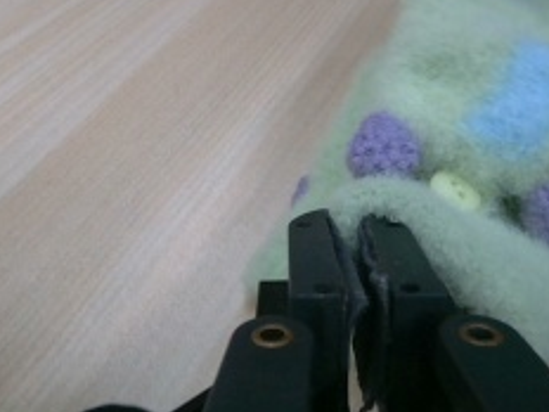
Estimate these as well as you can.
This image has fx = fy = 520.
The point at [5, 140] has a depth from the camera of 172 millimetres.
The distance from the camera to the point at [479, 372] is 57 millimetres.
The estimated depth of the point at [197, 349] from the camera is 140 millimetres.
